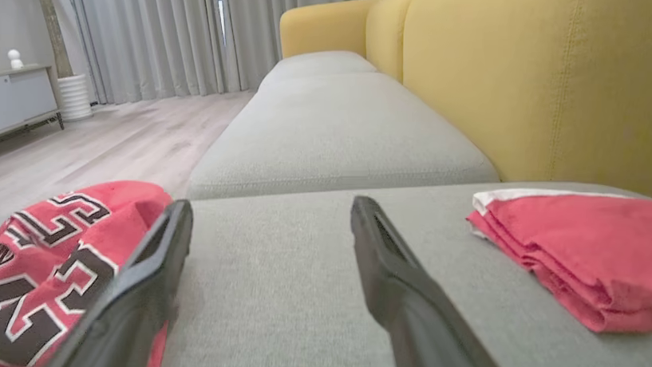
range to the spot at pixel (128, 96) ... 374.6 cm
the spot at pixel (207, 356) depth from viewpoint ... 25.4 cm
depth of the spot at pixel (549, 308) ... 29.8 cm
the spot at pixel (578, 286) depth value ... 29.3 cm
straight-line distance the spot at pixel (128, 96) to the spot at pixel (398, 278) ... 428.5 cm
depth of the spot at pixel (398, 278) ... 8.0 cm
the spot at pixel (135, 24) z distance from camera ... 351.5 cm
